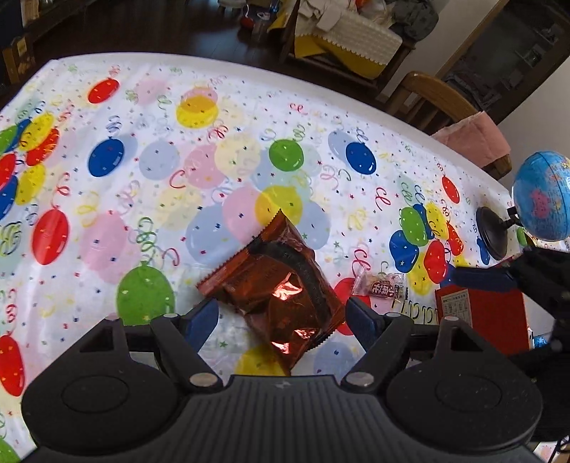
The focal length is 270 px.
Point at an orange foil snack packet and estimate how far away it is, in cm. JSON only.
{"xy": [274, 280], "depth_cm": 15.9}
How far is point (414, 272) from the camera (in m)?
0.263
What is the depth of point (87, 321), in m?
0.149
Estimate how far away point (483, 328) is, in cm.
19.2
